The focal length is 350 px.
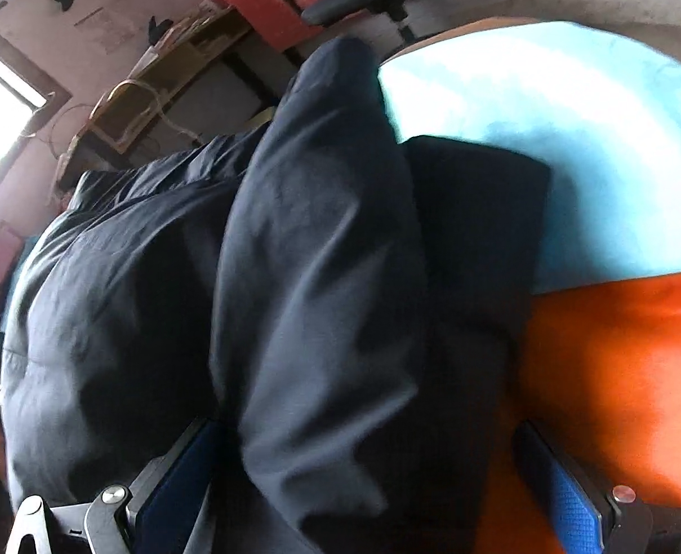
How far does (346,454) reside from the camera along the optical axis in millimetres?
71

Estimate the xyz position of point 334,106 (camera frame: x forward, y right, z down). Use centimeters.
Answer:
(9.8, -0.3, -5.3)

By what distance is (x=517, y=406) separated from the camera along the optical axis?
0.324 feet

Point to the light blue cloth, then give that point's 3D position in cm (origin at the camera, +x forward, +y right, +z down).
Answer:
[600, 155], at (9.9, 9.7, -5.1)

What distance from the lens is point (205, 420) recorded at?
10.1 centimetres

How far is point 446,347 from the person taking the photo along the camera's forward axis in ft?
0.297

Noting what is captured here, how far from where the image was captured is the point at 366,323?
0.079 metres

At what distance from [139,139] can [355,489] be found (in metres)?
1.092

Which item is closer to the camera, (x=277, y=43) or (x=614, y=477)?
(x=614, y=477)

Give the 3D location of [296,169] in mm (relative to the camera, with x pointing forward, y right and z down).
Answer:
(94, -13, -31)

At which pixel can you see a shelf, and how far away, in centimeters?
[150, 99], 86.8 centimeters

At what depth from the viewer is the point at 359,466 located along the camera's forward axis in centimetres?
7.0

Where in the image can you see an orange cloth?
[673, 381]

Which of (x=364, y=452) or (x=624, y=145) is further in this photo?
(x=624, y=145)

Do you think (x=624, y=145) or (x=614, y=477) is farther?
(x=624, y=145)

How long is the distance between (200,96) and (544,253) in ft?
5.786

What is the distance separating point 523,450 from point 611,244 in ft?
0.249

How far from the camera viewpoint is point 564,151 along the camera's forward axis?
0.366ft

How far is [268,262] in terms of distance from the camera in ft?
0.316
